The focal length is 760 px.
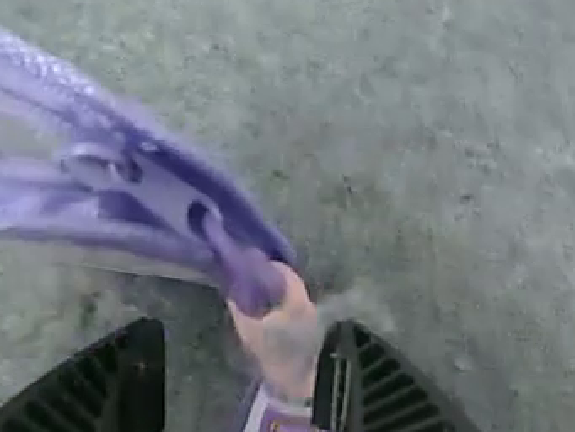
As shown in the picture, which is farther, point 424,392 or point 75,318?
point 75,318

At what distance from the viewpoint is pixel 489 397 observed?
0.275 meters

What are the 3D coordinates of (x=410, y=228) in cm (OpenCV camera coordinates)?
(5.0, 0.5, 31.4)

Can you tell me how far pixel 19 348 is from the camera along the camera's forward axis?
29.2 cm

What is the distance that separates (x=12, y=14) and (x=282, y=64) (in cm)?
15.4

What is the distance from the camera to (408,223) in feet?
1.033

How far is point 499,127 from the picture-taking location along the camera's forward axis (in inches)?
13.36

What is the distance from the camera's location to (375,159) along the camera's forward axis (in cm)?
33.4

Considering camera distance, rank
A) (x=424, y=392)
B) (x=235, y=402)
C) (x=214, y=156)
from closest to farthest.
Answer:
1. (x=424, y=392)
2. (x=235, y=402)
3. (x=214, y=156)

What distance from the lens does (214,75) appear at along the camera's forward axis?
0.366m

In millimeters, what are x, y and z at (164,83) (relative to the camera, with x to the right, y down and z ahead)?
(-60, -65, 365)

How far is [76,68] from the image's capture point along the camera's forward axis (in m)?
0.374

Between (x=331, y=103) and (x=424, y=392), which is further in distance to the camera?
(x=331, y=103)

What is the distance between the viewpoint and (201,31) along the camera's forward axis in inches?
15.08

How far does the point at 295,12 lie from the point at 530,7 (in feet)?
0.372

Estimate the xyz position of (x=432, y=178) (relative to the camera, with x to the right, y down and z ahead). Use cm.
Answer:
(6.1, -1.6, 32.6)

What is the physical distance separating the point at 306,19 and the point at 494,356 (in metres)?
0.192

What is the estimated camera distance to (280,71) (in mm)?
365

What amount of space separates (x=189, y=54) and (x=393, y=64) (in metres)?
0.100

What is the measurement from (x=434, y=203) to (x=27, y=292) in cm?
17.1

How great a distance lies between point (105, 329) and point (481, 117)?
0.611 feet

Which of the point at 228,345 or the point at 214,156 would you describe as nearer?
the point at 228,345

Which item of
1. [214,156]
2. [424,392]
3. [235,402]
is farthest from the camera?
[214,156]
